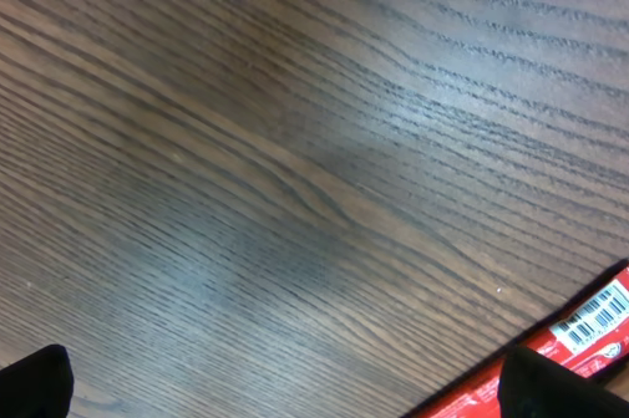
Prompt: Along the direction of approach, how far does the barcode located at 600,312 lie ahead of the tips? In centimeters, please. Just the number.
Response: 6.6

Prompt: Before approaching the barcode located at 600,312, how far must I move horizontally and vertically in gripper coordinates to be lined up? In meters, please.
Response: right 0.137; down 0.036

